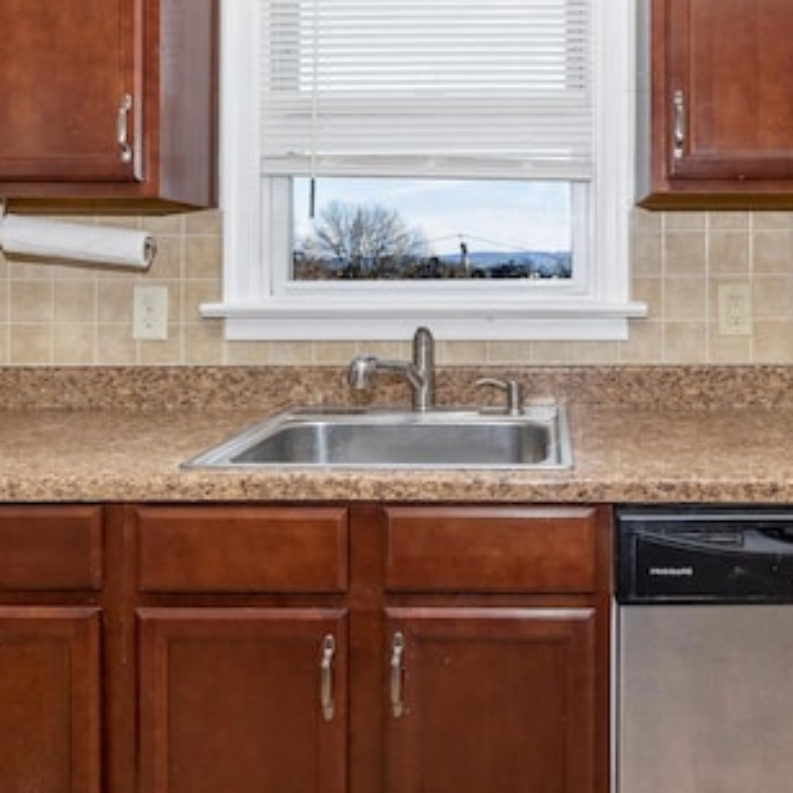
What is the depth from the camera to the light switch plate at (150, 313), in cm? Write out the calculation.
Opposite edges: (150, 285), (150, 341)
Physical span parallel to the image plane ≈ 13.0 cm
Apparent span = 341 − 285 = 56 px
Focal length ≈ 950 px
Depth = focal length × physical span ÷ apparent span = 950 × 13.0 ÷ 56 = 220.5 cm
